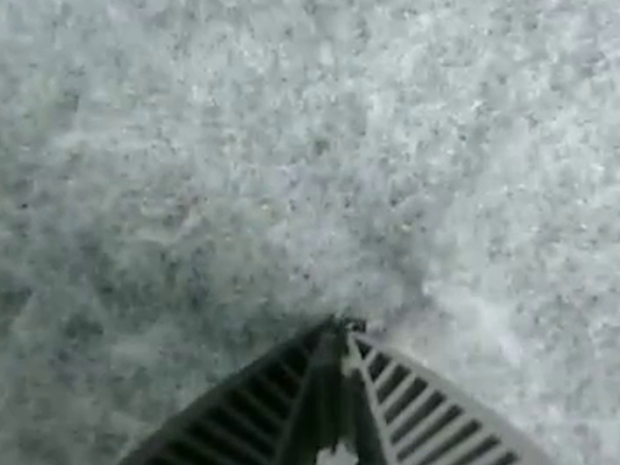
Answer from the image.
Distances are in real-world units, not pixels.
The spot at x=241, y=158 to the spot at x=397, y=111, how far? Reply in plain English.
The real-world distance between the spot at x=241, y=158 and the spot at x=397, y=111 is approximately 3.0cm.

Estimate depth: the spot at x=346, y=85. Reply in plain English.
The spot at x=346, y=85 lies at roughly 14.6cm from the camera.

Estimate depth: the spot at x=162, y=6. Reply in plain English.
In camera coordinates, the spot at x=162, y=6 has a depth of 14.7cm.

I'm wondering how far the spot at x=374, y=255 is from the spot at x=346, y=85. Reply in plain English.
The distance separating the spot at x=346, y=85 and the spot at x=374, y=255 is roughly 3.2cm.

